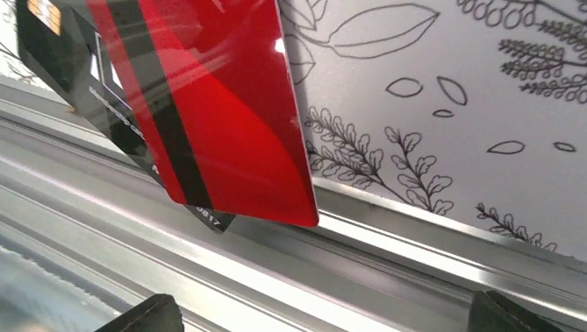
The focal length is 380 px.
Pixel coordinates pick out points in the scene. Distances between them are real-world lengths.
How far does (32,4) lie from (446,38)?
0.359ft

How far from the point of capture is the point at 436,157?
72 millimetres

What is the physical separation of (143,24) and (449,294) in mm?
103

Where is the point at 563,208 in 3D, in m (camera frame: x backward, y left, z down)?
(-0.064, -0.049, 0.008)

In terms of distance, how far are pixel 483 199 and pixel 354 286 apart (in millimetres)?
47

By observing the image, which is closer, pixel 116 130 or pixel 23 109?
pixel 116 130

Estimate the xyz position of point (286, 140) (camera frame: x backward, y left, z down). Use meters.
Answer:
(-0.087, 0.001, -0.006)

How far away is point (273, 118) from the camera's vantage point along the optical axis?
0.086m

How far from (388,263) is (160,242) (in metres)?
0.079

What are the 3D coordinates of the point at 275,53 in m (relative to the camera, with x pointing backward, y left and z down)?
(-0.077, 0.003, -0.023)

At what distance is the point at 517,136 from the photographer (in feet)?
0.207

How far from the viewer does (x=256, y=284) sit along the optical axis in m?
0.118

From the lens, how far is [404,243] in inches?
3.88

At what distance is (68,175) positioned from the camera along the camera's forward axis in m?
0.149

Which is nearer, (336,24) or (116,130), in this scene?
(336,24)

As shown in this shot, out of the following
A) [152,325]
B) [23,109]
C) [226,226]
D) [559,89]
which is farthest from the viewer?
[23,109]

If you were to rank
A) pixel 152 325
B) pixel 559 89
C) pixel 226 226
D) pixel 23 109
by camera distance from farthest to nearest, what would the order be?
1. pixel 23 109
2. pixel 226 226
3. pixel 152 325
4. pixel 559 89

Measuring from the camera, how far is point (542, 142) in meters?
0.061

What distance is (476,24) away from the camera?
0.193ft

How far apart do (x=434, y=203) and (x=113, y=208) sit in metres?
0.113

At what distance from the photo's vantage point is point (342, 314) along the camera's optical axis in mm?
106

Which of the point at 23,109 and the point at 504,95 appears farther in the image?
the point at 23,109
